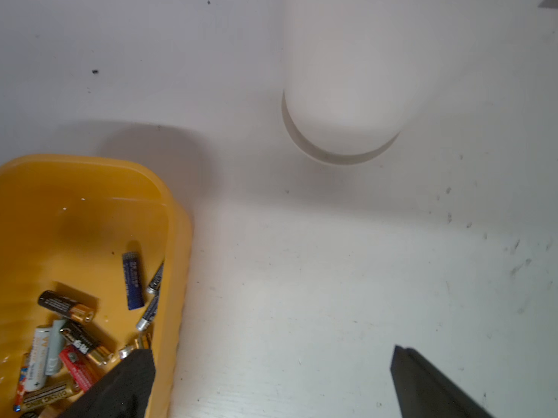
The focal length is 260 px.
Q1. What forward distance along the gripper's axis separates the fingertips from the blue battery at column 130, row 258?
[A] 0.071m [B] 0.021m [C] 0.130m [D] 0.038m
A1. [C]

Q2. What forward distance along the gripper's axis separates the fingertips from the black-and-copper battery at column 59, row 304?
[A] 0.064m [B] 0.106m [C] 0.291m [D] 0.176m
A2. [B]

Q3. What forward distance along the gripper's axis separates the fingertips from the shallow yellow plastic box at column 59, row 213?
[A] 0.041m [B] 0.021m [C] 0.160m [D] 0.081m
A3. [C]

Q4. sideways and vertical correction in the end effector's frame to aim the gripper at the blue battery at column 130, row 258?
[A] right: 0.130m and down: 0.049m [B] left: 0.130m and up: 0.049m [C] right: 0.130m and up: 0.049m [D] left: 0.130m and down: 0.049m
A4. [D]

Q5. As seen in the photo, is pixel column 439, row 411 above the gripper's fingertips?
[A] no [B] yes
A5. [A]

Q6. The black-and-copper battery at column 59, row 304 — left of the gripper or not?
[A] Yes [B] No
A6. [A]

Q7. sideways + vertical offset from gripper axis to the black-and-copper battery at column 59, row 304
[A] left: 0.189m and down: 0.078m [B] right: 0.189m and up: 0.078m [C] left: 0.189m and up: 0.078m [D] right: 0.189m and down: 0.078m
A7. [A]

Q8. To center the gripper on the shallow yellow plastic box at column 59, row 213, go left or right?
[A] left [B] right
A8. [A]

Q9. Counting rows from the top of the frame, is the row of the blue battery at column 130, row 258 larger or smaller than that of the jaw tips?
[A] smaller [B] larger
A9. [A]

